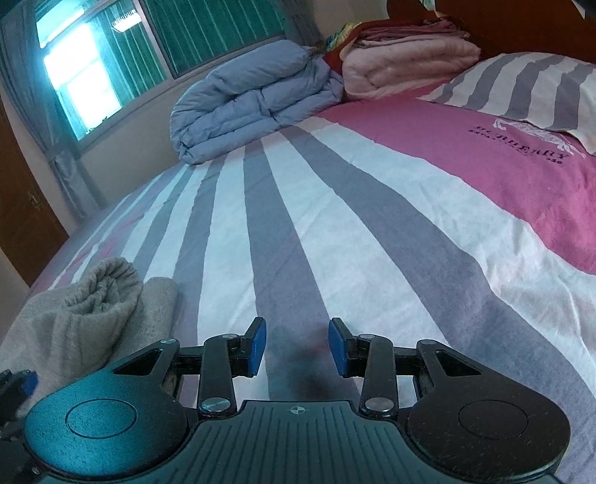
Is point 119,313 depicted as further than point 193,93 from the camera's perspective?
No

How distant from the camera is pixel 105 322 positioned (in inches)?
6.84

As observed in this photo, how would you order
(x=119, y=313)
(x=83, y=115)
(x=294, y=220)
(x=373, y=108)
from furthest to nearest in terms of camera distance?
1. (x=83, y=115)
2. (x=373, y=108)
3. (x=294, y=220)
4. (x=119, y=313)

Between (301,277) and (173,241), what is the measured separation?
24.1 cm

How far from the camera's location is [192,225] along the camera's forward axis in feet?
1.229

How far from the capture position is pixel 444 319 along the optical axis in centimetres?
13.3

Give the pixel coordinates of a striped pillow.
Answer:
(522, 86)

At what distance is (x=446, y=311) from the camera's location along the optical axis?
0.448 ft

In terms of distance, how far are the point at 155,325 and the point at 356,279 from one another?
0.165 meters

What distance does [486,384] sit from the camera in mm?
55

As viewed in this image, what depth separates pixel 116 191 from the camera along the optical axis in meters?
1.468

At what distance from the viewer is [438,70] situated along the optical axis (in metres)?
0.627

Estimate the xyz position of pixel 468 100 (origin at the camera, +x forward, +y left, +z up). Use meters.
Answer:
(0.408, -0.330, 0.310)

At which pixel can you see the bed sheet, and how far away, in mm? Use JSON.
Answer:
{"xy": [373, 223], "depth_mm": 220}

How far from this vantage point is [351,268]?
0.629 ft

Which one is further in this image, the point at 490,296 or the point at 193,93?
the point at 193,93

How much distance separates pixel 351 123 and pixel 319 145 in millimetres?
113

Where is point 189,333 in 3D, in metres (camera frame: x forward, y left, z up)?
(0.199, 0.088, -0.060)

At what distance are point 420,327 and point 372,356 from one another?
0.071m
